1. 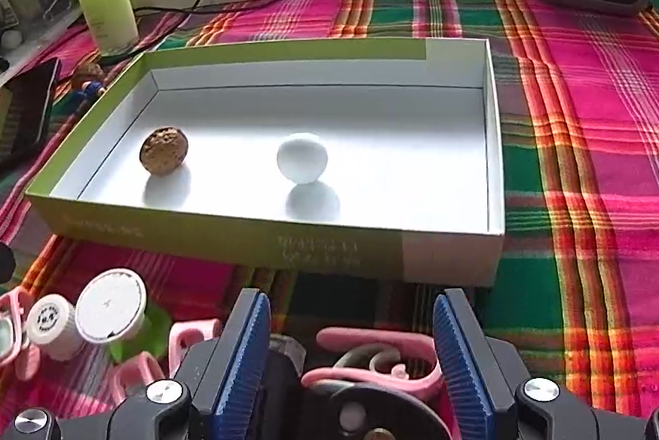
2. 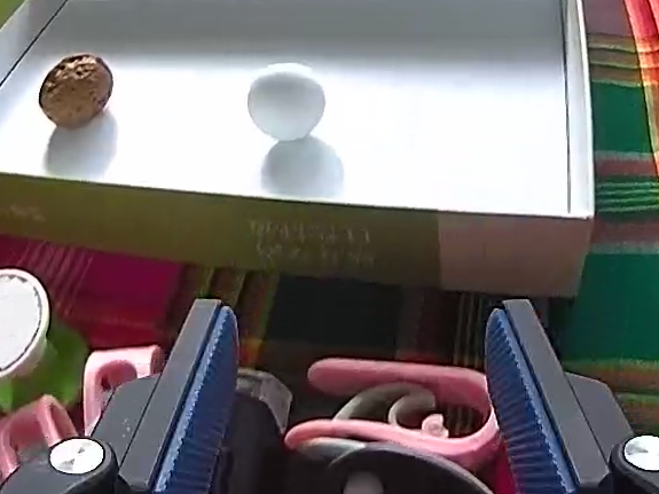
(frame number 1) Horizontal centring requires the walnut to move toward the right.
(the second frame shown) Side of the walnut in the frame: left.
